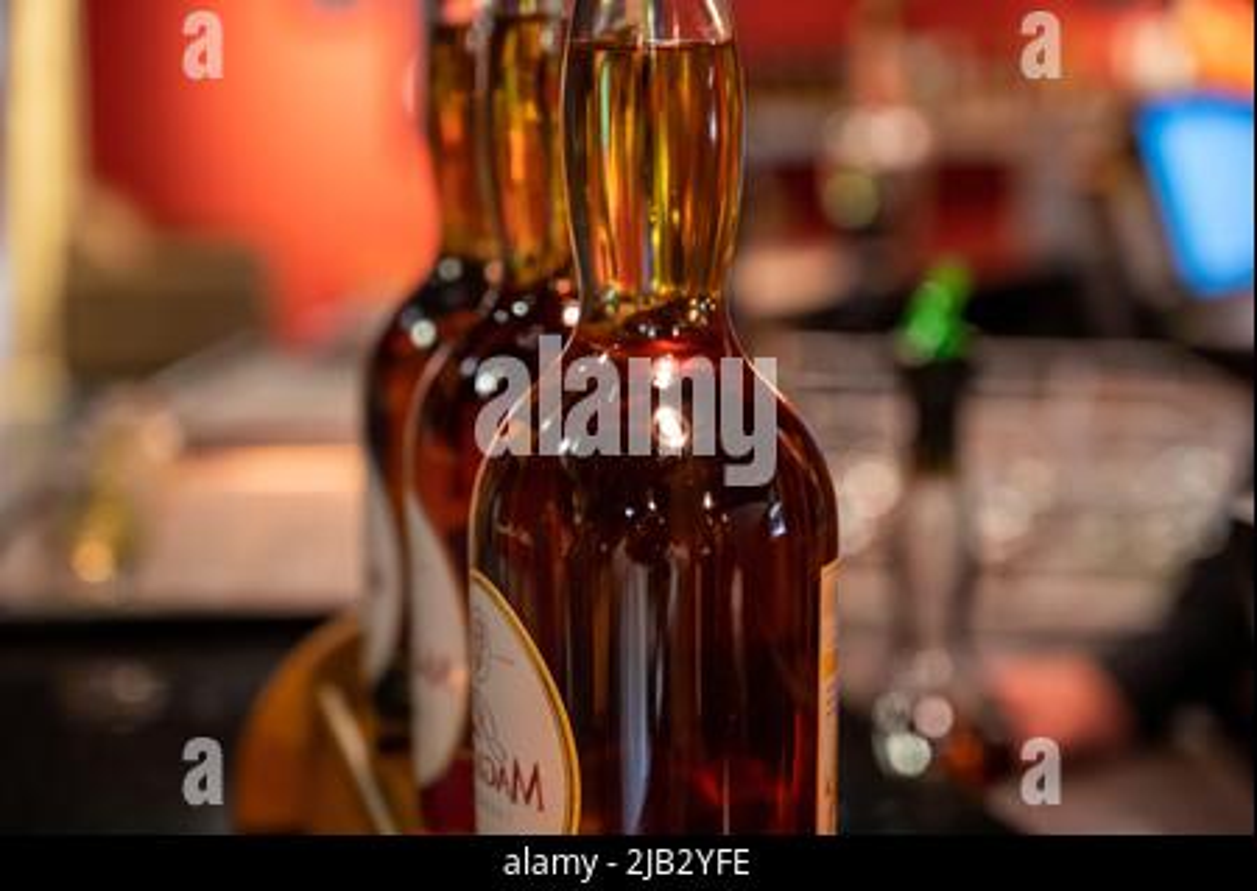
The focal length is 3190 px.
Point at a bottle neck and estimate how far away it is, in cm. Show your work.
Location: (655, 185)
Endpoints: (655, 43), (655, 339)
Size in pixels = 339 - 43 = 296 px
True size ≈ 6.5 cm
Distance = focal length · true size / size in pixels = 3190 · 6.5 / 296 = 70.1 cm
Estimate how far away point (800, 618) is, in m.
0.69
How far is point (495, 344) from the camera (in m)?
0.81
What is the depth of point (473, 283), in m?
0.88
